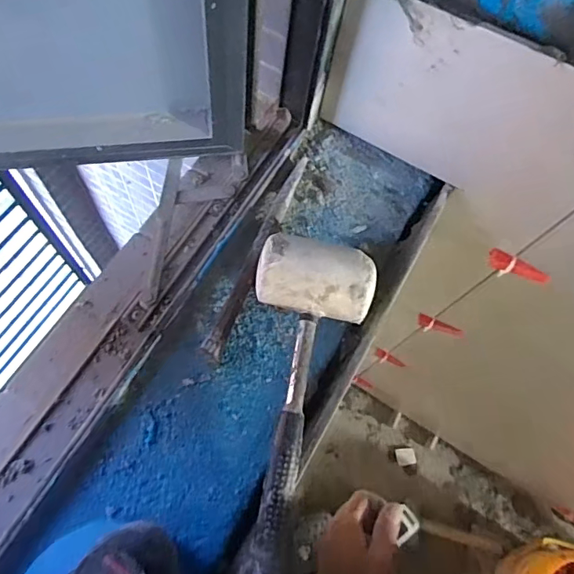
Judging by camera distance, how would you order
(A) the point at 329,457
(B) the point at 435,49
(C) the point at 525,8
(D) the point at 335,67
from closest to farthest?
(C) the point at 525,8, (B) the point at 435,49, (D) the point at 335,67, (A) the point at 329,457

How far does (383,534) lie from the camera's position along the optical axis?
0.55m

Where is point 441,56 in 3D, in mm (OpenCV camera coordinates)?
(135, -204, 412)

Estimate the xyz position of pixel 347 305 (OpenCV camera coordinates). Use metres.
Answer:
(0.053, 0.013, 0.444)

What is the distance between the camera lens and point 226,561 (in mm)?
424

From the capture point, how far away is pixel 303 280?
43.1 centimetres

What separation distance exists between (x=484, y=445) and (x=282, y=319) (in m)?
1.19

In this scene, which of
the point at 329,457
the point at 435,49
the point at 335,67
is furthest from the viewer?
the point at 329,457

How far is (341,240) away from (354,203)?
0.05 m

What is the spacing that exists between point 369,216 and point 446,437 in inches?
43.57

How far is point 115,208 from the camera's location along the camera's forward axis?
135.9 centimetres

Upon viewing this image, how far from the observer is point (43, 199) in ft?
4.49

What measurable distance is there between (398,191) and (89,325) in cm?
36.2

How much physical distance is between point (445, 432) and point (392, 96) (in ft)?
3.92

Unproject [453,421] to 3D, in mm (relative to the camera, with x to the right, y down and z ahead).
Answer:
(462, 362, 1478)

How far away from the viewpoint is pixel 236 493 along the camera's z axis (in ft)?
1.43

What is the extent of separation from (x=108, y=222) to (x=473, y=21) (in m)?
1.33

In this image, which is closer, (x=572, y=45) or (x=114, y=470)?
(x=572, y=45)

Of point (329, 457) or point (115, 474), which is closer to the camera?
point (115, 474)

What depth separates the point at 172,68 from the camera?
1.830 feet

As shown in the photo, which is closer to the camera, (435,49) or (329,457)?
(435,49)

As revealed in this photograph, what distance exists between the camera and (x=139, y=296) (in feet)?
1.59

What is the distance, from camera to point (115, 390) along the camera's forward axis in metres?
0.44
